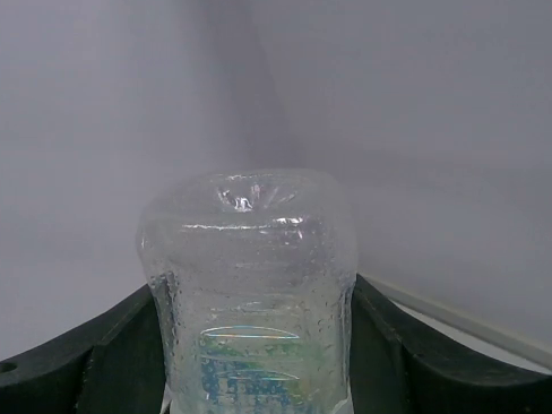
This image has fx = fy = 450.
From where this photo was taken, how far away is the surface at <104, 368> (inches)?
3.2 in.
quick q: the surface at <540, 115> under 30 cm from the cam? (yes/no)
No.
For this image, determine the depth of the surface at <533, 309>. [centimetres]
62.2 cm.
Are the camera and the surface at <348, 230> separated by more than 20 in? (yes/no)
Yes.
